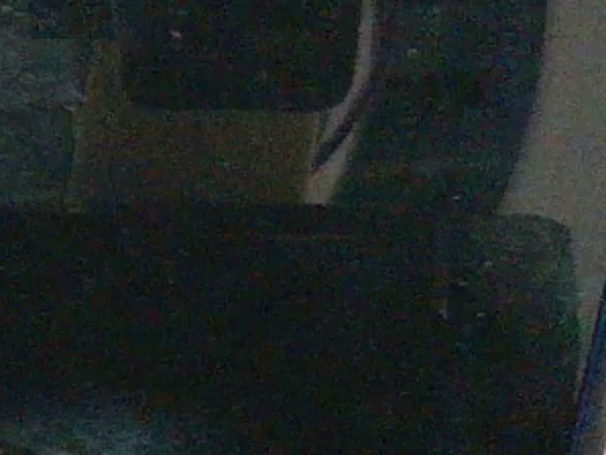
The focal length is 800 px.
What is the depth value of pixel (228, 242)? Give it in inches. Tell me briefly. Roughly 3.2 in from the viewpoint.
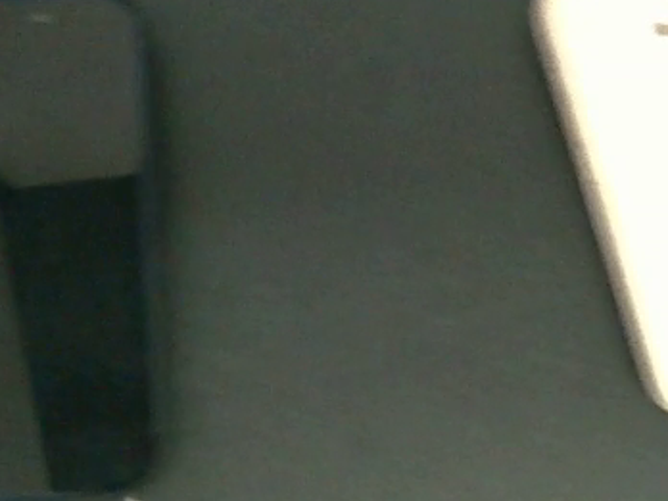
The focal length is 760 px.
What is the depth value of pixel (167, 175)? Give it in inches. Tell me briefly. Roughly 9.4 in from the viewpoint.
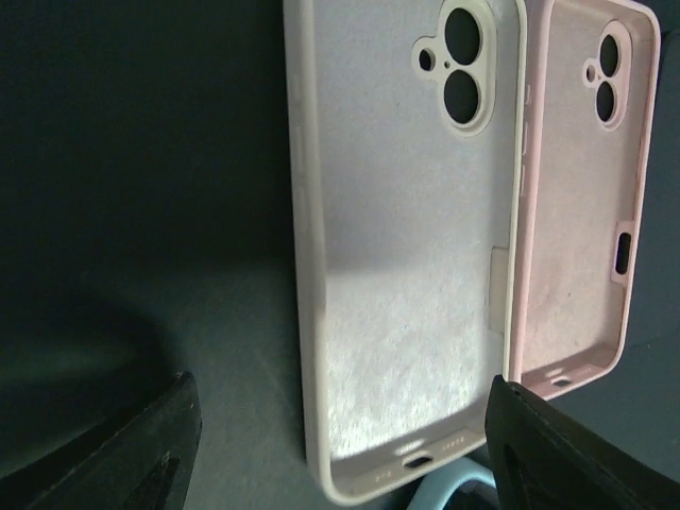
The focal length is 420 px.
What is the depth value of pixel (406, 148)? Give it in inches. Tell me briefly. Roughly 4.6 in from the viewpoint.
